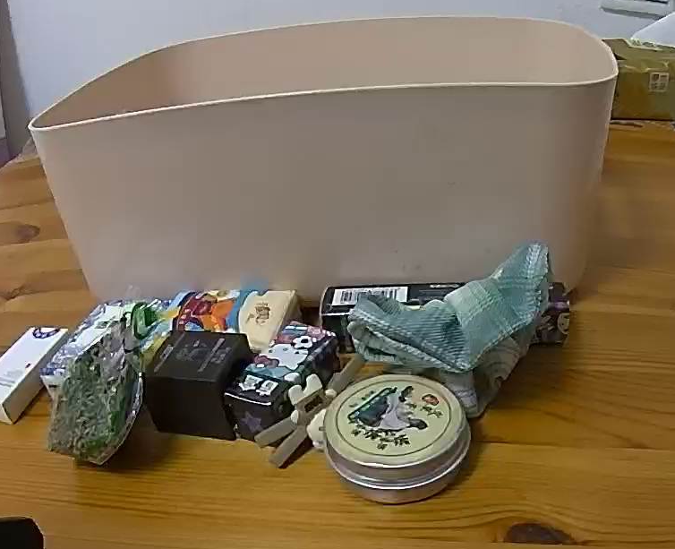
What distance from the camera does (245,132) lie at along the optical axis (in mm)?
287

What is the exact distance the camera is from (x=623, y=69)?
56.5 centimetres

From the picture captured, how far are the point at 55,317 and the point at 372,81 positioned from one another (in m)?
0.263

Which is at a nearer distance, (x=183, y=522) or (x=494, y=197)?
(x=183, y=522)

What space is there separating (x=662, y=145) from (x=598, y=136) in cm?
31.3

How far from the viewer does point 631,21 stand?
70.4 centimetres

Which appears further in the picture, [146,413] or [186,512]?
[146,413]

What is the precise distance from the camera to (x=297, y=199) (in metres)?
0.302

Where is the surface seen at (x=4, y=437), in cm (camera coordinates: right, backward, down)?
(-16.9, -29.7, 7.0)

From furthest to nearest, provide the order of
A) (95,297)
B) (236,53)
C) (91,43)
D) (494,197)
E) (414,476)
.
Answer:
(91,43) > (236,53) > (95,297) > (494,197) > (414,476)

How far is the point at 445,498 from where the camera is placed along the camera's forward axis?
0.750ft

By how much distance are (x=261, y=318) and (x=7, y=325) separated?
197 mm

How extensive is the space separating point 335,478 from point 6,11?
924 mm

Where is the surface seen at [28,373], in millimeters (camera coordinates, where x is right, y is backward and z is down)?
(-160, -315, 42)

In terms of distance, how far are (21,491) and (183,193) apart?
15.3cm

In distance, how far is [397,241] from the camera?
0.305 metres

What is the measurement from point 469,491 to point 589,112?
0.164 m

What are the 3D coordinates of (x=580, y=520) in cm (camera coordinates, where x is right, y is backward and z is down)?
(8.4, -21.0, 8.5)

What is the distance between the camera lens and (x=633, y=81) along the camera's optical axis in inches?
22.47

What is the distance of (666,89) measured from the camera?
1.881 feet

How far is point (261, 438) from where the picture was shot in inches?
10.01

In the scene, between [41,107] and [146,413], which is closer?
[146,413]

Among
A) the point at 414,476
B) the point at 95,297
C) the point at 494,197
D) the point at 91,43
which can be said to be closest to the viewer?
the point at 414,476
